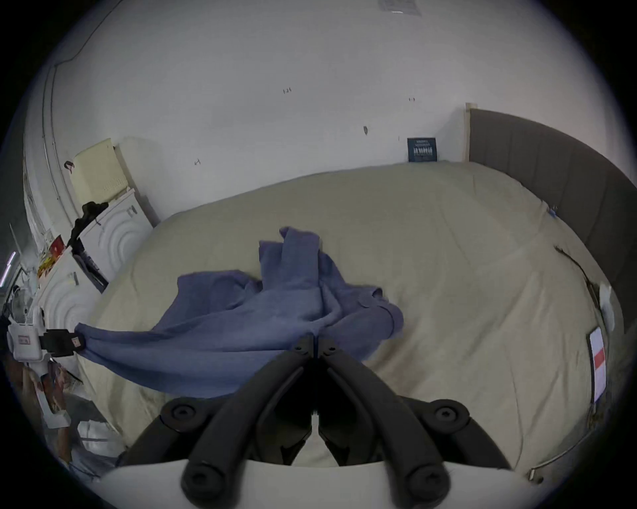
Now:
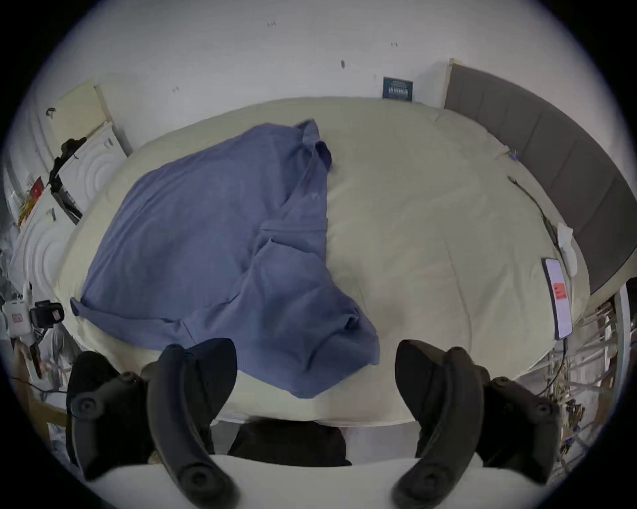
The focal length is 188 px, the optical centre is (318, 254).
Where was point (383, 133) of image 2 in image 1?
[436, 228]
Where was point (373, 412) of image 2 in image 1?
out of view
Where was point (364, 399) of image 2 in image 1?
out of view
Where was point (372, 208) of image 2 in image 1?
[451, 360]
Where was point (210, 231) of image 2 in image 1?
hidden
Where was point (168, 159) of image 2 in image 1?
[197, 255]
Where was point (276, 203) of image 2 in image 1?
hidden
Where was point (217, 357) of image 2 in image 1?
on the gripper
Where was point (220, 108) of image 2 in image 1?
[245, 185]
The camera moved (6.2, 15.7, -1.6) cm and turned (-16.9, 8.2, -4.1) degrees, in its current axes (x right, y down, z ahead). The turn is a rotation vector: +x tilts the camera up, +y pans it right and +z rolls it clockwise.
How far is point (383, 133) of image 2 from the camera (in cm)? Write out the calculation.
Match in image 1: (436, 228)
Lens distortion: too large to triangulate
Depth: about 40.4 cm
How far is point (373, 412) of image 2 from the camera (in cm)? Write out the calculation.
Match in image 1: out of view, so can't triangulate
Depth: about 13.5 cm
